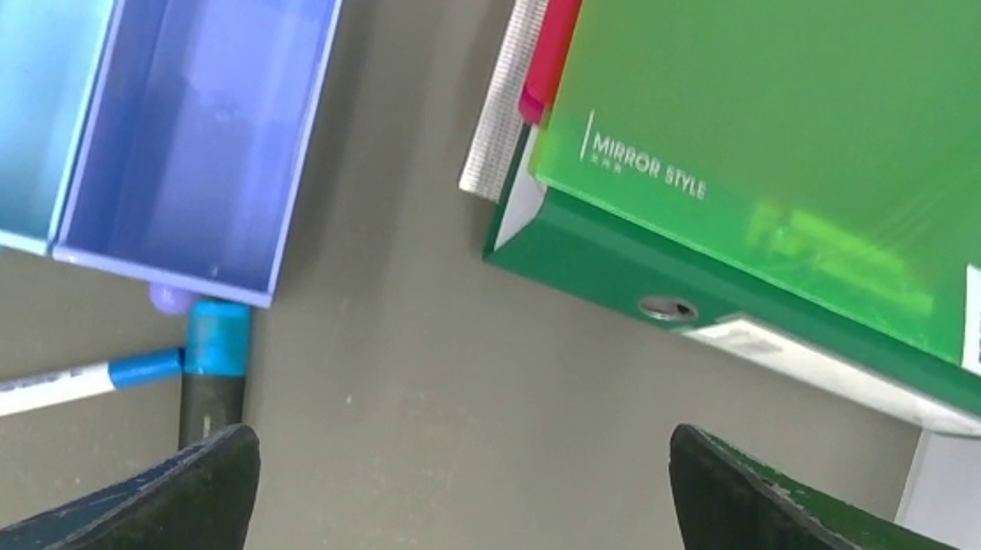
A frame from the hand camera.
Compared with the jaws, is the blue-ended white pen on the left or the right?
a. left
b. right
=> a
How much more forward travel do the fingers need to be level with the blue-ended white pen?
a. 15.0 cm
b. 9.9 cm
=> b
